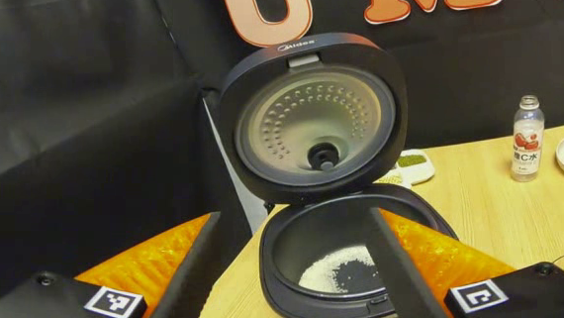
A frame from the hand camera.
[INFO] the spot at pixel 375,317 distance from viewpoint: 10 in.
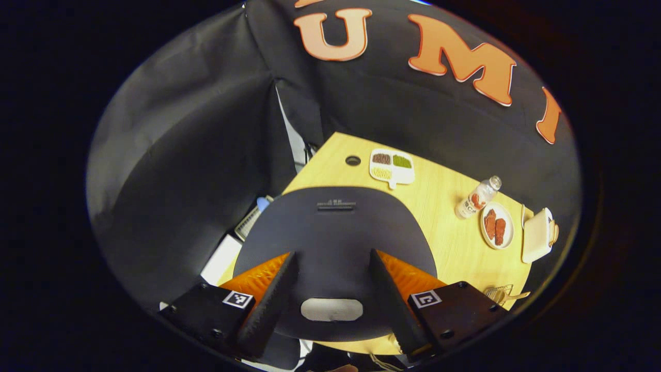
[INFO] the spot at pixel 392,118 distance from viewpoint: 21 in.
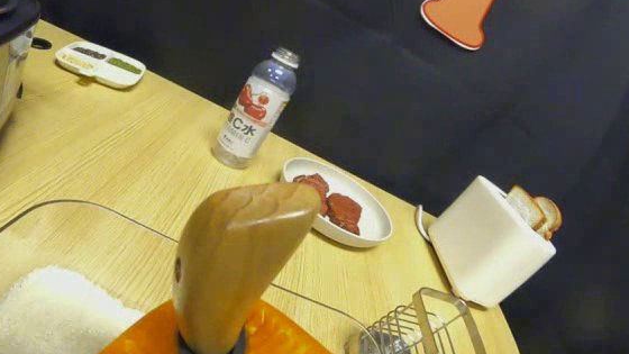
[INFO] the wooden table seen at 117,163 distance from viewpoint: 14 in.
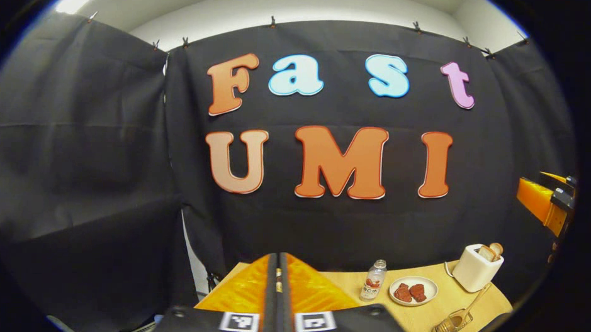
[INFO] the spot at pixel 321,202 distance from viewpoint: 30 in.
